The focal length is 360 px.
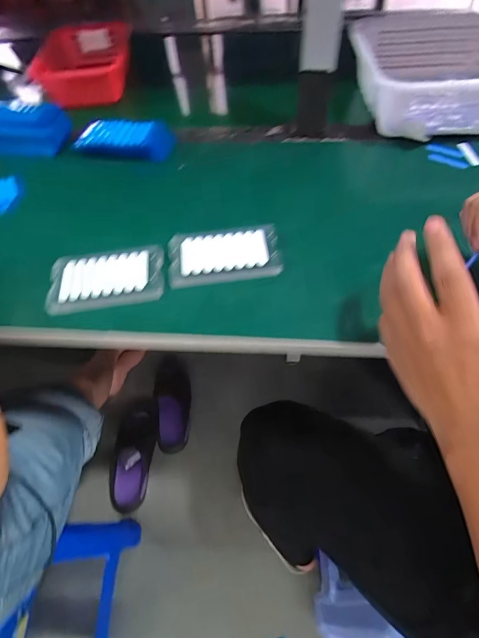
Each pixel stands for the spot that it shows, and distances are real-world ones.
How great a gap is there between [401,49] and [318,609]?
111.5 cm

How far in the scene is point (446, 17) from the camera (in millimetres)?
635

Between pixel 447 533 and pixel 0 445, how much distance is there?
1.463 feet

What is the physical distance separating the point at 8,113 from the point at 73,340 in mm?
421

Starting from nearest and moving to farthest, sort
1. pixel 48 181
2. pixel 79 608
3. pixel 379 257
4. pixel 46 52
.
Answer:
1. pixel 48 181
2. pixel 379 257
3. pixel 46 52
4. pixel 79 608

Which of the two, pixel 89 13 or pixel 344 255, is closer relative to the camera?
pixel 344 255

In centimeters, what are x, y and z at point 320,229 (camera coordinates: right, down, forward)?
(13.8, -15.1, 61.5)

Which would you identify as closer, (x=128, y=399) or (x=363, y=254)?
(x=363, y=254)

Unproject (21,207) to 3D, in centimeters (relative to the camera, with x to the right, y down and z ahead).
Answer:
(-31.1, -15.9, 51.8)

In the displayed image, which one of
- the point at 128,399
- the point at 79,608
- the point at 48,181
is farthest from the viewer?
the point at 128,399

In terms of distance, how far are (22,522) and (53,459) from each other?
0.095 meters

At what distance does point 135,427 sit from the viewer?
1.017 meters

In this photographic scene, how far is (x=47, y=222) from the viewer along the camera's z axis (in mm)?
539

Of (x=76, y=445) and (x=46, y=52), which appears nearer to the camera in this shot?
(x=76, y=445)

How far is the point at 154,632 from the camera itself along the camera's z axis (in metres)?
0.829

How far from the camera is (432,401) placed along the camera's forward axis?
0.918ft

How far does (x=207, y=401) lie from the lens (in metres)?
1.080

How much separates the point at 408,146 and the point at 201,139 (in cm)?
30.7

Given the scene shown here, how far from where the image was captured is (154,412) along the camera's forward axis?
1.068 meters

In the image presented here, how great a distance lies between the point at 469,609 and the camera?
31.8cm

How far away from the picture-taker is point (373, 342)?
0.353 meters

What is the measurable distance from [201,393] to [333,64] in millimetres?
853

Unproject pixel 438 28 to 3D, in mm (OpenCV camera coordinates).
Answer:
(348, -508, 636)
